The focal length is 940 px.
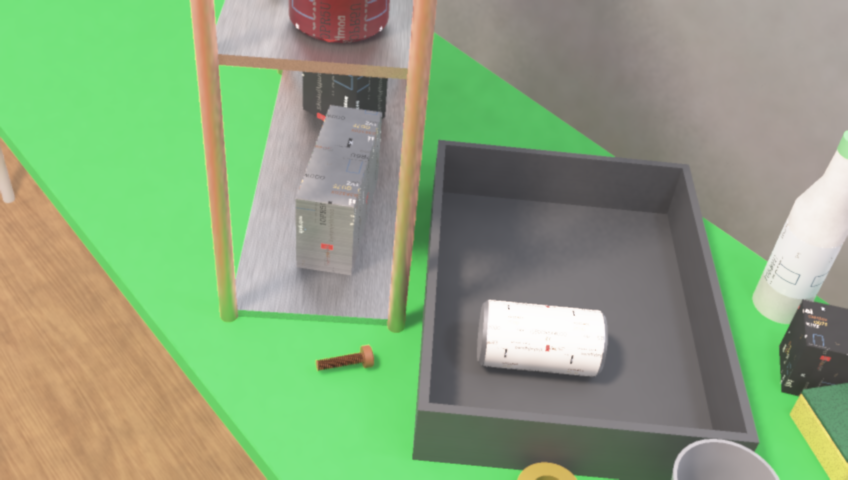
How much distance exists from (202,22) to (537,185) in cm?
51.9

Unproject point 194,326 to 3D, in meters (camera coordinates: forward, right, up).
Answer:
(0.963, -0.236, -0.089)

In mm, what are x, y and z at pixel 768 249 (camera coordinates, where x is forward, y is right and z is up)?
(1391, 512, -14)

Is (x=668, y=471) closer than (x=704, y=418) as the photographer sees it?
Yes

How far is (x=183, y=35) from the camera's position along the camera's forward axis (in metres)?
1.378

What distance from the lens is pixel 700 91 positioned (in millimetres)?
1377

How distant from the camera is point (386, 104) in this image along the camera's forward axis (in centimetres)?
127.0

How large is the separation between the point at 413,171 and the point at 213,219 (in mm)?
197

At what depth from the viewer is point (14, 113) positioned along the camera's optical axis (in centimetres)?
120.5

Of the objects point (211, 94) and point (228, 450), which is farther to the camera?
point (228, 450)

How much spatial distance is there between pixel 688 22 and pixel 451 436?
791mm

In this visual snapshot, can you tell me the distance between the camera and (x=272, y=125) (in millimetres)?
1213

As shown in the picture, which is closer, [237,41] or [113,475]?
[237,41]

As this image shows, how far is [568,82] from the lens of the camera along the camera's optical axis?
1586 millimetres

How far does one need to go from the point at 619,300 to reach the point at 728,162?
18.06 inches

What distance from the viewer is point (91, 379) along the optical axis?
1.992m

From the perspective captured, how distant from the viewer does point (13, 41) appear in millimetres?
1329
